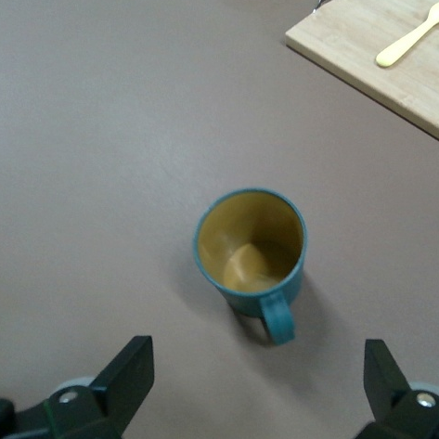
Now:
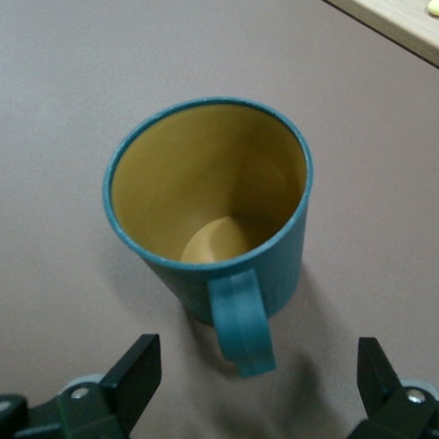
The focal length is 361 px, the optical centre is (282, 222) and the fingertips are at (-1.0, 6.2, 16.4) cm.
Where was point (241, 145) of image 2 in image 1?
[259, 208]
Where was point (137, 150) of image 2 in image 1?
[206, 223]
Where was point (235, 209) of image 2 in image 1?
[253, 238]
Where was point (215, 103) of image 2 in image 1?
[245, 192]
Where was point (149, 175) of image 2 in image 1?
[210, 234]
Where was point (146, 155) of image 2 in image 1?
[209, 224]
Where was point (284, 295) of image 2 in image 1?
[294, 294]
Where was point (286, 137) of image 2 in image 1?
[287, 208]
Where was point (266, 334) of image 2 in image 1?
[292, 323]
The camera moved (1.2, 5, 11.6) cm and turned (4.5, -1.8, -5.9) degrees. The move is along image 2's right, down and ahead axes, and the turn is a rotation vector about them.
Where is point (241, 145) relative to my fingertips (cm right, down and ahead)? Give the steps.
In image 1: (259, 208)
Lens distortion: small
Corrected for the turn = (259, 208) rotated by (-4.5, 1.8, 5.9) degrees = (270, 235)
Shift in y = 235 - 145 = 90 px
Pixels from centre = 235 - 222 = 13 px
Depth = (focal length · move down - pixels from centre · move ahead) / shift = (361 · 5 - 13 · 11.6) / 90 = (1805 - 150.8) / 90 = 1654.2 / 90 = 18.4 cm
Right of the camera = (x - centre x) · depth / focal length = (241 - 282) · 18.4 / 361 = -2.1 cm
Down from the camera = (y - centre y) · depth / focal length = (145 - 222) · 18.4 / 361 = -3.9 cm
Offset = (right, down, depth) - fingertips = (-2.1, -3.9, 18.4) - (-1.0, 6.2, 16.4) = (-1.1, -10.1, 2.0) cm
Between the fingers? no
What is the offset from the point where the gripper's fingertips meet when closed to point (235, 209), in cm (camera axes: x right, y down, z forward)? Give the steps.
In image 1: (253, 238)
Lens distortion: small
Corrected for the turn = (253, 238) rotated by (-4.5, 1.8, 5.9) degrees = (261, 264)
Shift in y = 264 - 209 = 55 px
Pixels from centre = 264 - 222 = 42 px
Depth = (focal length · move down - pixels from centre · move ahead) / shift = (361 · 5 - 42 · 11.6) / 55 = (1805 - 487.2) / 55 = 1317.8 / 55 = 24.0 cm
Right of the camera = (x - centre x) · depth / focal length = (235 - 282) · 24.0 / 361 = -3.1 cm
Down from the camera = (y - centre y) · depth / focal length = (209 - 222) · 24.0 / 361 = -0.9 cm
Offset = (right, down, depth) - fingertips = (-3.1, -0.9, 24.0) - (-1.0, 6.2, 16.4) = (-2.1, -7.1, 7.6) cm
Between the fingers? no
